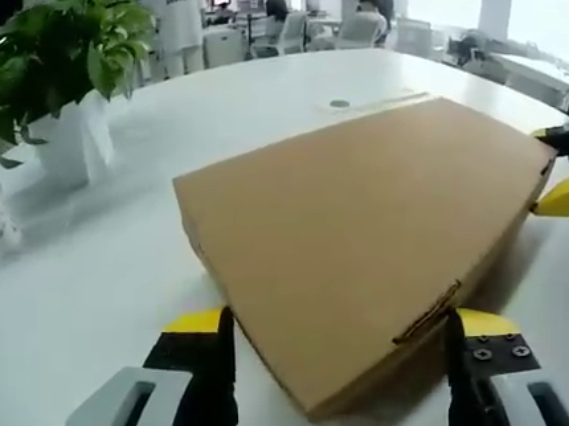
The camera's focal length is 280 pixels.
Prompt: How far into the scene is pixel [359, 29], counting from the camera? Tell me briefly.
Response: Along the camera's viewing axis, pixel [359, 29] is 248 centimeters out.

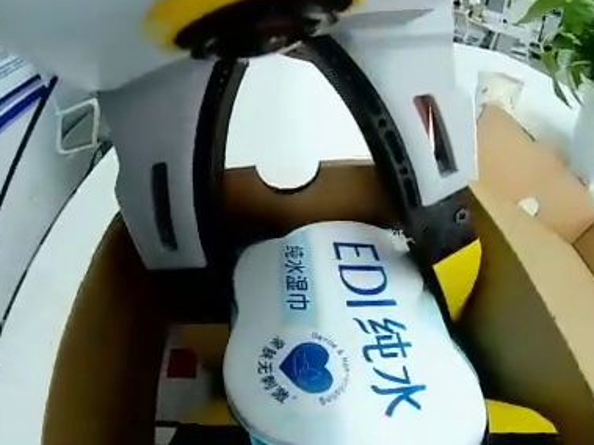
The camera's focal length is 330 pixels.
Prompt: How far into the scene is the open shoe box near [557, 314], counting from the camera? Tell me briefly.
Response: Along the camera's viewing axis, the open shoe box near [557, 314] is 8 centimeters out.

